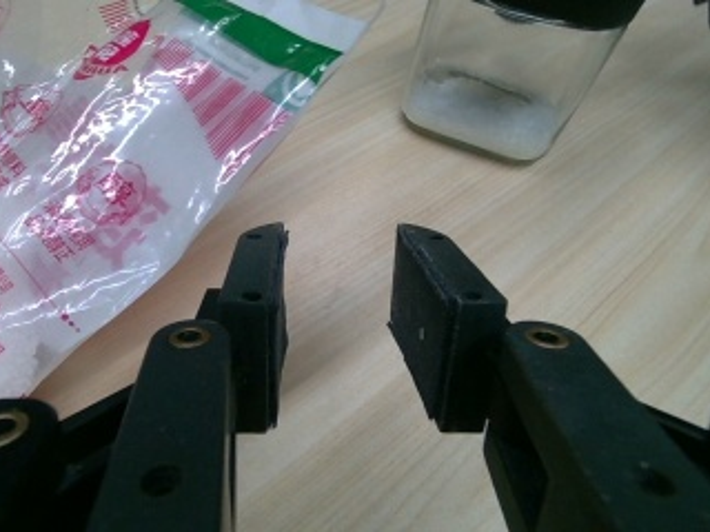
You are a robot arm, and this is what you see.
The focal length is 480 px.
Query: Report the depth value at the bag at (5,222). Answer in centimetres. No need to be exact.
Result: Roughly 12 cm from the viewpoint.
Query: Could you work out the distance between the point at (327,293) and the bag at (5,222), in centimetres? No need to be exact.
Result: Around 10 cm.
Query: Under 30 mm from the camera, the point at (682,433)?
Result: Nope
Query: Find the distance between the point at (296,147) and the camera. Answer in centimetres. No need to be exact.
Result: Roughly 22 cm from the viewpoint.
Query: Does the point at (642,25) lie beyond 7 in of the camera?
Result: Yep
